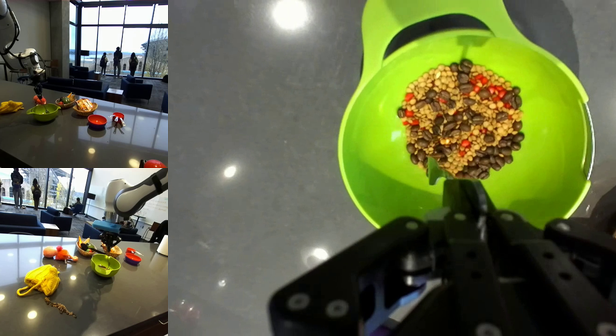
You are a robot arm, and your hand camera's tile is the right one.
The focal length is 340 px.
(1) From this vantage point, how far off is the green bowl near (370, 139)? Use centimetres. Use a full sentence.
Solution: Looking through the camera, the green bowl near (370, 139) is about 31.2 centimeters away.
(2) Is the spot at pixel (445, 237) further away from the camera than the spot at pixel (169, 299)?
Solution: nope
(3) For this image, determine the depth of the spot at pixel (244, 158). Use centimetres. Use a full sentence.
Solution: The depth of the spot at pixel (244, 158) is 39.3 centimeters.
(4) Between the spot at pixel (335, 81) and the spot at pixel (366, 51), what's closest to the camera? Use a full sentence.
Solution: Comparing the spot at pixel (335, 81) with the spot at pixel (366, 51), the nearer to the camera is the spot at pixel (366, 51).
